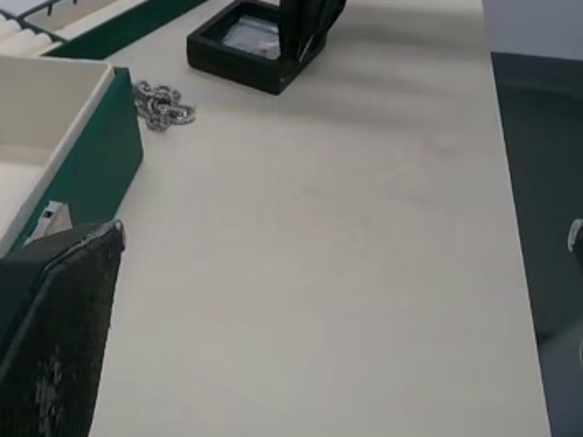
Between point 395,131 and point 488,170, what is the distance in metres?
0.056

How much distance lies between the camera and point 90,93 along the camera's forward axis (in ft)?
1.023

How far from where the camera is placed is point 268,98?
1.273ft

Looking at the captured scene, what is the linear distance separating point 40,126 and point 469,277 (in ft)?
0.731

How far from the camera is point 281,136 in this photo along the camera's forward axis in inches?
14.28

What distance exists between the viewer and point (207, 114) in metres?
0.377

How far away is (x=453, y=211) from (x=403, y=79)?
0.388 ft

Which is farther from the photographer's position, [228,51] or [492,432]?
[228,51]

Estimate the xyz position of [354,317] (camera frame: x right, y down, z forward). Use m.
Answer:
(0.026, 0.041, 0.275)

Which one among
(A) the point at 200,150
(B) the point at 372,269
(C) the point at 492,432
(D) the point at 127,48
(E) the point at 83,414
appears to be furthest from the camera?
(D) the point at 127,48

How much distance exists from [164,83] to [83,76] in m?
0.097

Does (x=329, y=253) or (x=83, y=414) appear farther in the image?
(x=329, y=253)

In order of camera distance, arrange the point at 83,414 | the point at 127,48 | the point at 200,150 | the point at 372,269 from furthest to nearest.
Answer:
the point at 127,48, the point at 200,150, the point at 372,269, the point at 83,414

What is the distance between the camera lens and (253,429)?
24.0 cm

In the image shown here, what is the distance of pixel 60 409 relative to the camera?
2.94 inches

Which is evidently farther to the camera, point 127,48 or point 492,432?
point 127,48

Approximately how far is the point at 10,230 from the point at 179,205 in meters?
0.106

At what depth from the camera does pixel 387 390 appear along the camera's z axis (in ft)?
0.824

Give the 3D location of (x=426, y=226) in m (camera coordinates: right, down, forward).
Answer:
(0.064, 0.004, 0.312)

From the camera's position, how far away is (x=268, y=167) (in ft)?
1.125

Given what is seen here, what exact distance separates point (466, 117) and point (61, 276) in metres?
0.331

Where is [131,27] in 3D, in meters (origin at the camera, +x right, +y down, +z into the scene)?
(-0.108, -0.129, 0.429)

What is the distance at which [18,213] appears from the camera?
0.231 meters
